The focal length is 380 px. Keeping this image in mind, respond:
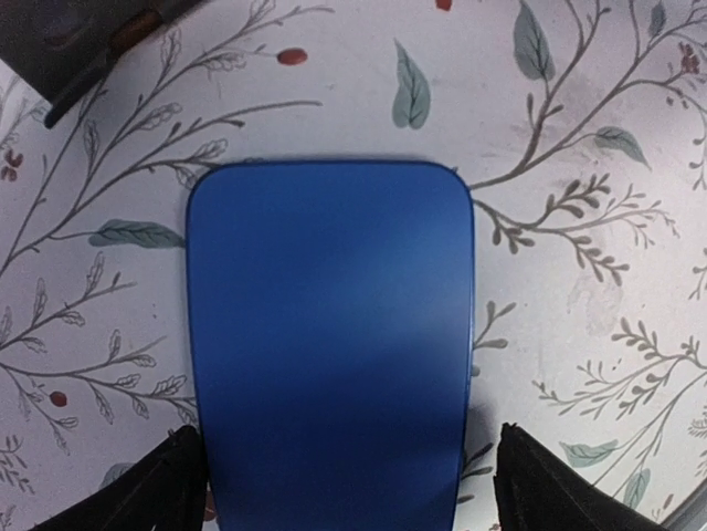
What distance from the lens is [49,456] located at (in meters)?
0.093

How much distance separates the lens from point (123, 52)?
88 millimetres

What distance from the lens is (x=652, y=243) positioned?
9.9 centimetres

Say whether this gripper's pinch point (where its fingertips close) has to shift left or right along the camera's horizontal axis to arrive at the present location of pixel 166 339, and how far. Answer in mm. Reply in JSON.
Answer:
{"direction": "left", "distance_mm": 51}

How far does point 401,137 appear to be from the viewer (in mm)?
94

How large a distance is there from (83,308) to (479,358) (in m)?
0.116

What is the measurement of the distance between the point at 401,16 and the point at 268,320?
9.1 centimetres

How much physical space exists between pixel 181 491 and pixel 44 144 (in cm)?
11.0

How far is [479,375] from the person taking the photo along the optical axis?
0.097m

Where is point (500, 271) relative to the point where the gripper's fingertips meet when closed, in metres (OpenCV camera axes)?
(0.040, -0.049, 0.003)

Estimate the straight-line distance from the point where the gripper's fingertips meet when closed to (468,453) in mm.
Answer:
36

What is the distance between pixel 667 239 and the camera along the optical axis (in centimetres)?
9.9

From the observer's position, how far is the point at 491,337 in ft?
0.318

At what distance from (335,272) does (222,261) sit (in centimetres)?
2.7

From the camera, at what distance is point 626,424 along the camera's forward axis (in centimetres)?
10.1

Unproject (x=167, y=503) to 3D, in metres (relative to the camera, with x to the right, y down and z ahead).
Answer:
(-0.039, 0.052, 0.063)

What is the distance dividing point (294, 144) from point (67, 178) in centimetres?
7.1

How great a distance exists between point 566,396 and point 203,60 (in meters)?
0.147

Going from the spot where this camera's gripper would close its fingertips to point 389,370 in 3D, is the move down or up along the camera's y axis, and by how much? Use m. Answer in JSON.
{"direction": "up", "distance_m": 0.025}

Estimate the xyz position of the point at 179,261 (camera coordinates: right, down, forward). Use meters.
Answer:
(-0.045, 0.000, 0.093)

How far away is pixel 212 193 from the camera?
0.282ft

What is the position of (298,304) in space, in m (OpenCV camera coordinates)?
(-0.012, 0.010, 0.087)
